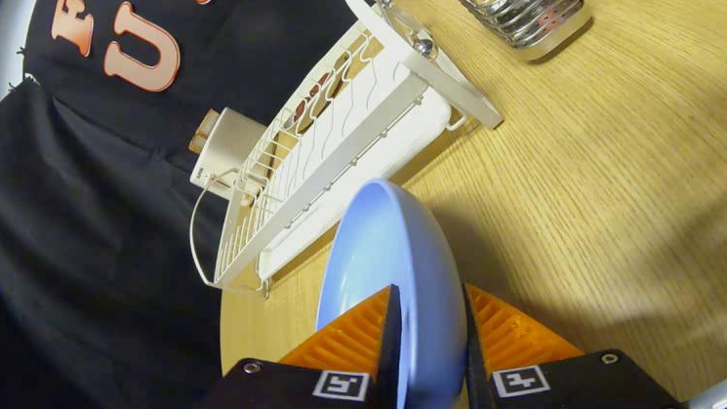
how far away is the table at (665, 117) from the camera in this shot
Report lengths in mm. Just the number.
102
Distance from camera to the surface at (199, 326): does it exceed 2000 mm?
No
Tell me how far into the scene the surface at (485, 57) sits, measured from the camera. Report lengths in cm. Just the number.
25.2
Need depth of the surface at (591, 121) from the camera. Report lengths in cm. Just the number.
14.4
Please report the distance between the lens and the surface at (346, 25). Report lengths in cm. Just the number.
64.8
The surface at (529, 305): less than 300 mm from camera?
Yes
